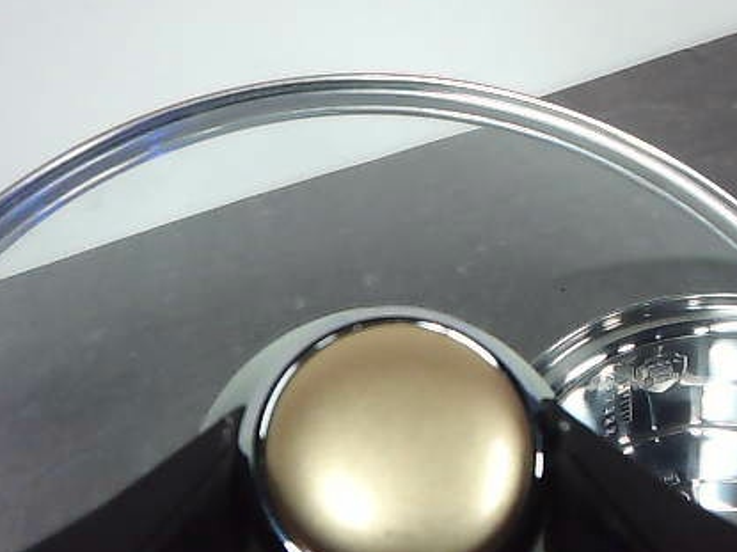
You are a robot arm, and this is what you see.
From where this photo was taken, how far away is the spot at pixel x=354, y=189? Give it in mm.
838 mm
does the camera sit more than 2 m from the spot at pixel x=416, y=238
no
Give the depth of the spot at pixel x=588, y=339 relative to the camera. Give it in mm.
405 mm
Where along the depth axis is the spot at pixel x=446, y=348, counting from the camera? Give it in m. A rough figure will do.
0.11 m
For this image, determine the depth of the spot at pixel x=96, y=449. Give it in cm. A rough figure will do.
64 cm
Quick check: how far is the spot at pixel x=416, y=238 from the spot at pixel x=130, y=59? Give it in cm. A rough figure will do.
31 cm
